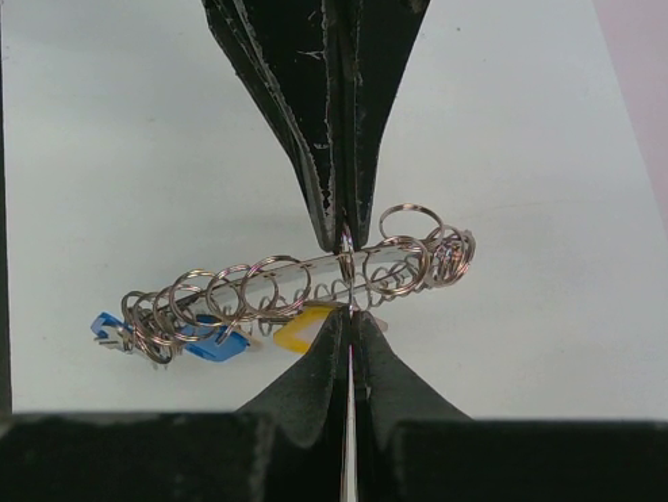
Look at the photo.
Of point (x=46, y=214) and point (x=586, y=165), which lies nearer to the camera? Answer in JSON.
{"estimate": "point (x=46, y=214)"}
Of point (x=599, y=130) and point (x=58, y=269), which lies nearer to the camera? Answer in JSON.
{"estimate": "point (x=58, y=269)"}
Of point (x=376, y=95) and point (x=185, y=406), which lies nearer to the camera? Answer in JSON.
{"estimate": "point (x=376, y=95)"}
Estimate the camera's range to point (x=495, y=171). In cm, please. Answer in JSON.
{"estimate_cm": 54.5}
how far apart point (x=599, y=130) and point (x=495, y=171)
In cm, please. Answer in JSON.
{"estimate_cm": 20.2}
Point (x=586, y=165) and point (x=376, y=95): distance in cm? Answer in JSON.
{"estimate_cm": 57.1}
